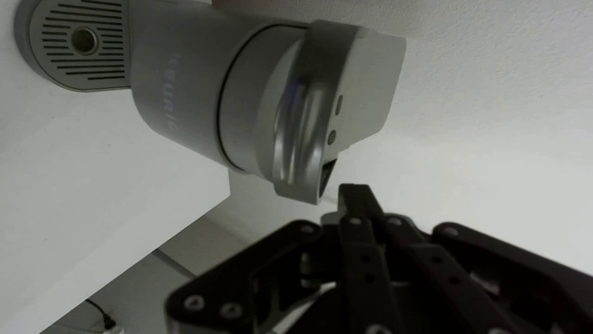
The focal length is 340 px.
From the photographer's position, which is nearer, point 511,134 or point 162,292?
point 511,134

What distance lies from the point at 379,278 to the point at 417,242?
28 millimetres

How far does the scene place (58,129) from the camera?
1.274 ft

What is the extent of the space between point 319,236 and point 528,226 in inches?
25.14

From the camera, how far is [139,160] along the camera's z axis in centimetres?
49.4

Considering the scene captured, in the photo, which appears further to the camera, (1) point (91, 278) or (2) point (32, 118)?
(1) point (91, 278)

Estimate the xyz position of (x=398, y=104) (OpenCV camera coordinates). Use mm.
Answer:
(188, -119, 635)

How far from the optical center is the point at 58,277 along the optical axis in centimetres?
46.0

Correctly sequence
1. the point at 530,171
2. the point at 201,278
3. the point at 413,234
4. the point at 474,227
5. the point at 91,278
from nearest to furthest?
the point at 201,278 → the point at 413,234 → the point at 91,278 → the point at 530,171 → the point at 474,227

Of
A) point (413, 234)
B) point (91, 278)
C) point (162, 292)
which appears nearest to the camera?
point (413, 234)

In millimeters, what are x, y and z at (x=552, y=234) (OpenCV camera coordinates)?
(444, 114, 591)

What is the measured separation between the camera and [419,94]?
60.5cm

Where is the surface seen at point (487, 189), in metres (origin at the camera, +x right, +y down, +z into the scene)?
(0.345, 0.039, 0.616)

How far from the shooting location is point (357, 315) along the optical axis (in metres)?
0.073

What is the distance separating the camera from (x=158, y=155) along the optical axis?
517 mm

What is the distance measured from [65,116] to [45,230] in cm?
14.7

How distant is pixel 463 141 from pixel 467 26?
0.623ft

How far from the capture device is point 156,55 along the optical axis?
0.730 ft

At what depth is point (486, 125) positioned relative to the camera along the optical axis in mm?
570

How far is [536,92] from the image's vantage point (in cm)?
51.4

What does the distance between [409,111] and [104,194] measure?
0.518 metres

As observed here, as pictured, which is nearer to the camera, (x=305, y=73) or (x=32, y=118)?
(x=305, y=73)

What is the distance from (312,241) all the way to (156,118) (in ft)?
0.558
